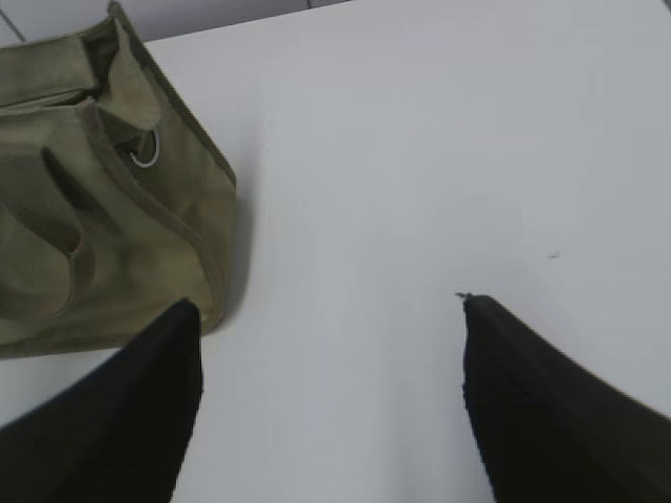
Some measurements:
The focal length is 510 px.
How far apart sideways are the gripper tips and the bag located at x=117, y=188, and in what direction, in millimetres?
My estimate is 123mm to the left.
What's the approach distance from the fingertips to the bag located at x=117, y=188, in millimetres?
Roughly 192mm ahead of the tips.
